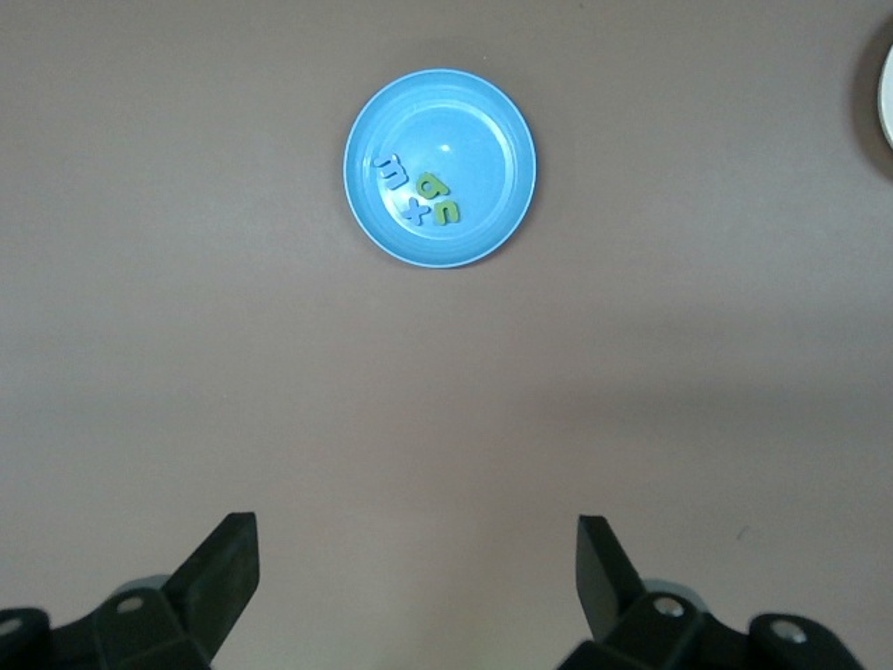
Ignore everything else; how wide is the blue plate at (438, 157)? Somewhere near 19.9 cm.
